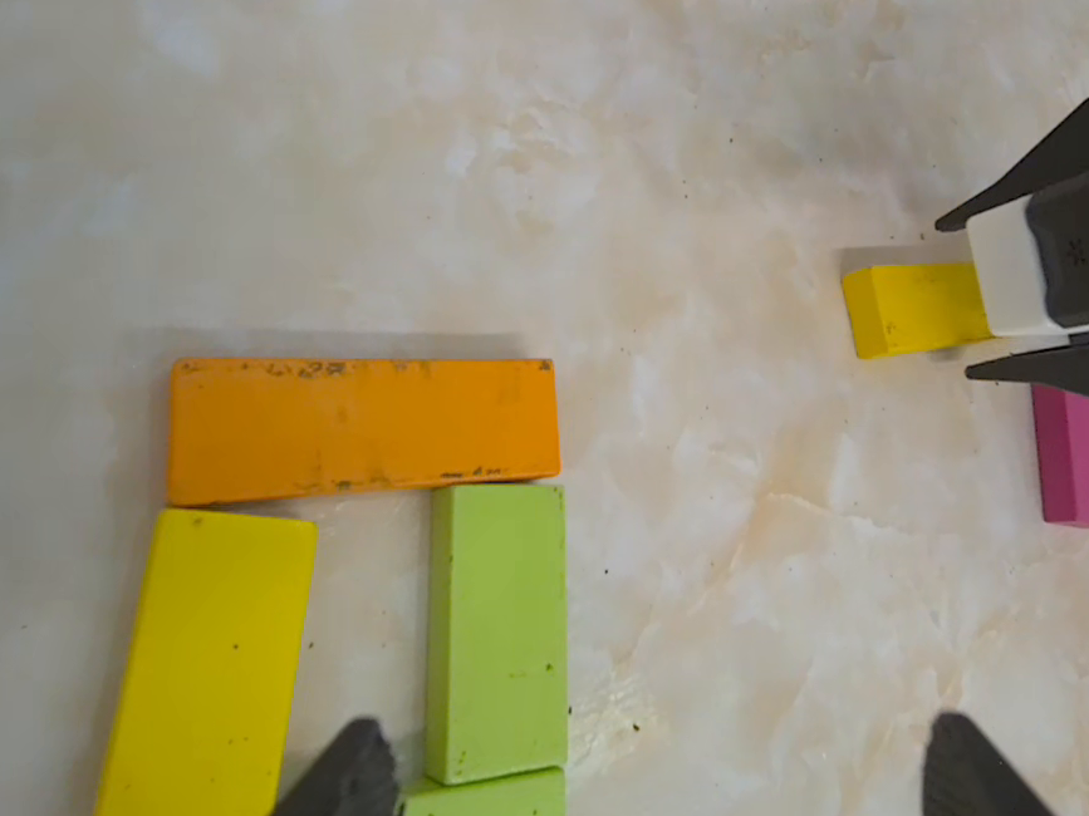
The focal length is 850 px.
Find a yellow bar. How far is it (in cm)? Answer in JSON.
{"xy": [202, 688], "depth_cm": 16.2}
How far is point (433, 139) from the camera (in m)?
0.23
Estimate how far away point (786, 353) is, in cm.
28.6
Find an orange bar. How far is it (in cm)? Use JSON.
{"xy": [363, 428], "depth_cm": 19.1}
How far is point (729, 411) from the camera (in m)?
0.27
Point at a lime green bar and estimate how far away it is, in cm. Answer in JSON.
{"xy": [498, 634], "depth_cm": 19.5}
